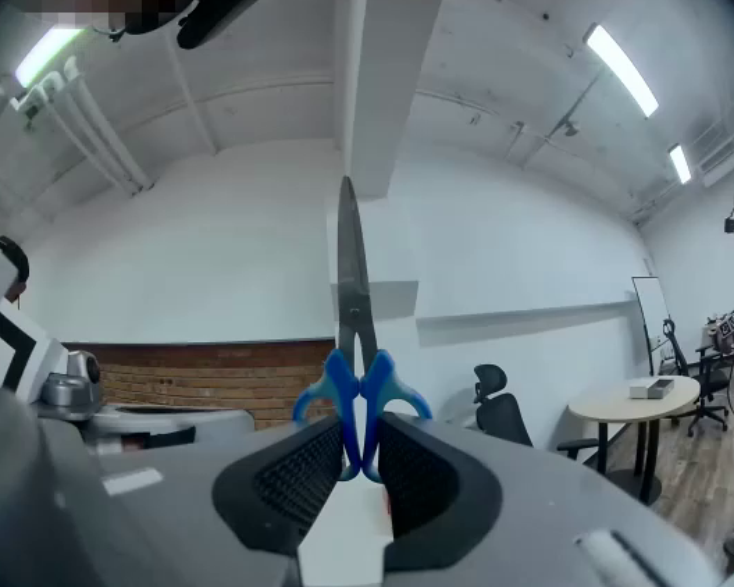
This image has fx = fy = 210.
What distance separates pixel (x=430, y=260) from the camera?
1.216 meters

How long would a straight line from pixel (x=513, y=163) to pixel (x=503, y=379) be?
2.204 meters

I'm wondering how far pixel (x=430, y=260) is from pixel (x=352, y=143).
0.743 meters

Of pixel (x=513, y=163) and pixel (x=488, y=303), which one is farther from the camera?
pixel (x=513, y=163)

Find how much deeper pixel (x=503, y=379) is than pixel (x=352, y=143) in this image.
0.197 meters

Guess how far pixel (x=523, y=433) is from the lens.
0.858 meters

